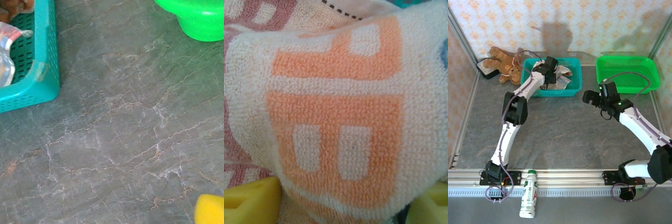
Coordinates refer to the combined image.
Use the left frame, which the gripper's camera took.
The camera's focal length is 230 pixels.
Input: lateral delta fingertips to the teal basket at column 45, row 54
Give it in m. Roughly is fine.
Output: Left by 0.03 metres
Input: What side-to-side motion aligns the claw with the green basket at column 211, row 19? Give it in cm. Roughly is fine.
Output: Right by 10 centimetres
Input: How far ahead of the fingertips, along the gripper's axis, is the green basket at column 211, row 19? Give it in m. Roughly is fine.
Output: 0.12 metres
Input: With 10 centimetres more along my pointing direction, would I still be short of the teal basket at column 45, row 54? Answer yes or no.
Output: Yes
